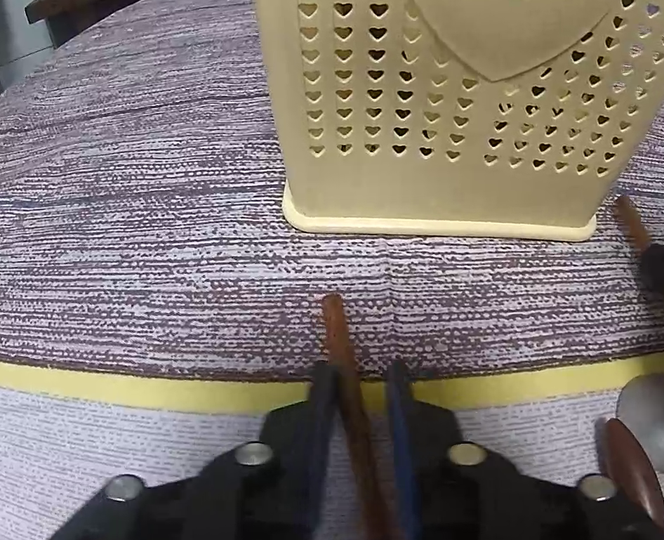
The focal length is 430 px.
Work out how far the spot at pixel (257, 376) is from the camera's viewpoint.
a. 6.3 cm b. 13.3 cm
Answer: b.
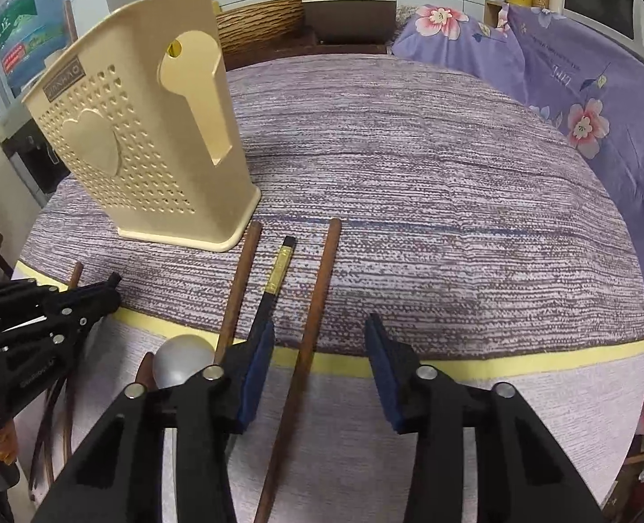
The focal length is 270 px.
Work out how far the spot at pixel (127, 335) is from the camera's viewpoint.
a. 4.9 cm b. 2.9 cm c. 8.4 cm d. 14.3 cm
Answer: d.
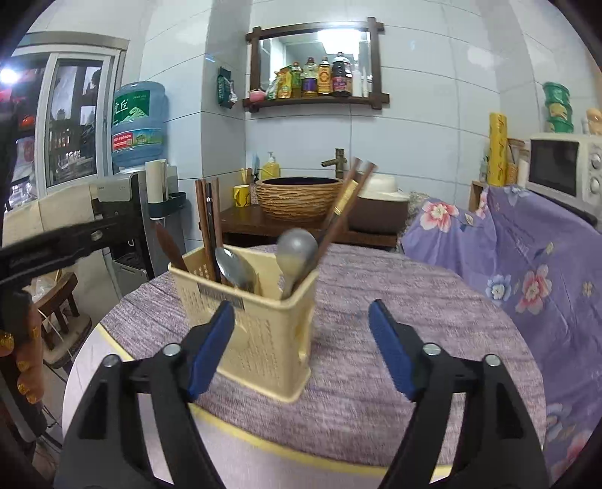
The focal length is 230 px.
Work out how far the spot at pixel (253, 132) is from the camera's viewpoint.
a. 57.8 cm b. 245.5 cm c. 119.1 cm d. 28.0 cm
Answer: c.
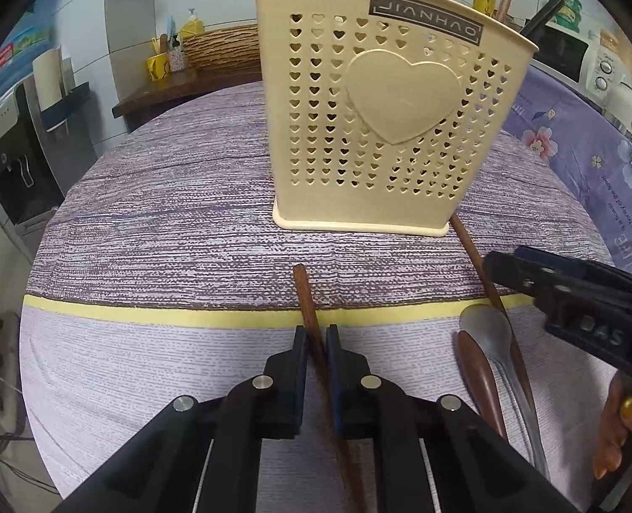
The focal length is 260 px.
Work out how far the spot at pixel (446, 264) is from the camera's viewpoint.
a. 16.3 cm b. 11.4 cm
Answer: a.
